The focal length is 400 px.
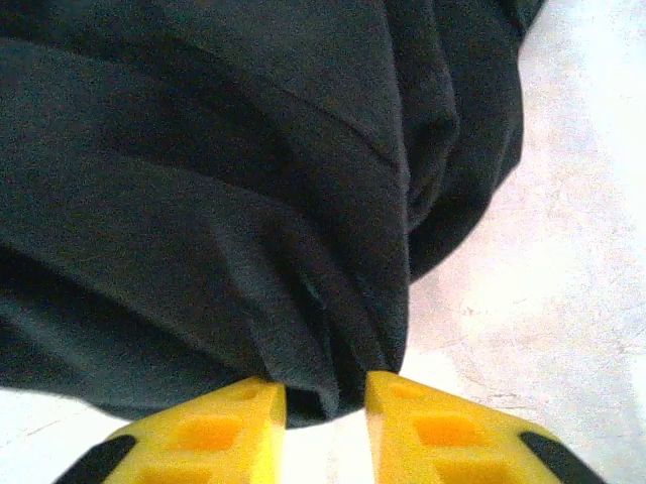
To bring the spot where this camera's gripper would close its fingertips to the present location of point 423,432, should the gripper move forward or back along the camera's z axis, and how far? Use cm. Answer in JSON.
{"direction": "back", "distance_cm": 2.2}

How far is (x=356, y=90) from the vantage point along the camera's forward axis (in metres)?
0.090

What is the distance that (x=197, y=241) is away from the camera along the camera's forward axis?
0.092 m

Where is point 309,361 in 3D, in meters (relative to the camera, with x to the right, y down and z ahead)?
(-0.002, 0.028, 0.093)

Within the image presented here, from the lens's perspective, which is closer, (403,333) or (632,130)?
(403,333)

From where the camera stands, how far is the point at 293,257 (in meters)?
0.098

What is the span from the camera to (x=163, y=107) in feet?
0.343

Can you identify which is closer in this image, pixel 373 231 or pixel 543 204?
pixel 373 231

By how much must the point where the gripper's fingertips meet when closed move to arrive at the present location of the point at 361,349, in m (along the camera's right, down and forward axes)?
(0.010, -0.008, 0.008)

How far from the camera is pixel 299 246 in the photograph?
0.321 ft

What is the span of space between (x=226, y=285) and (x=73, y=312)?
45mm

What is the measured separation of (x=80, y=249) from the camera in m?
0.091

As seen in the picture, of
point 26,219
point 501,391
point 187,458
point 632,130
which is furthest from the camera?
point 501,391

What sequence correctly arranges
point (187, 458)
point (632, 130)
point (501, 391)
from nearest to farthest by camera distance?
point (187, 458) < point (632, 130) < point (501, 391)

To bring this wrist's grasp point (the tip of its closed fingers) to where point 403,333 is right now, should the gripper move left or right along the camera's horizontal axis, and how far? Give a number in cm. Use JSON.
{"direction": "right", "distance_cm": 2.1}

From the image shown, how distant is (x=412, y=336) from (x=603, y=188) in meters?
0.101

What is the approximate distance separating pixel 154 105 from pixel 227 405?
0.255ft

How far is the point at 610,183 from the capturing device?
16.2cm

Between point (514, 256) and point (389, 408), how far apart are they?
0.410 feet

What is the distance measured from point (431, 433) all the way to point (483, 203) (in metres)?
0.084

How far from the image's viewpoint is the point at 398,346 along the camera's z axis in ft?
0.350

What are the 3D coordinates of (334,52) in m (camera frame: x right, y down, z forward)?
(0.004, -0.044, 0.090)

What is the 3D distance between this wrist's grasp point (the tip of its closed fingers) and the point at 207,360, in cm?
3.2

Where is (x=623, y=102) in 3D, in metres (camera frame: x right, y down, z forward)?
(0.122, -0.057, 0.158)

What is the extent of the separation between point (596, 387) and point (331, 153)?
166mm

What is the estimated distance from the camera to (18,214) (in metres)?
0.091
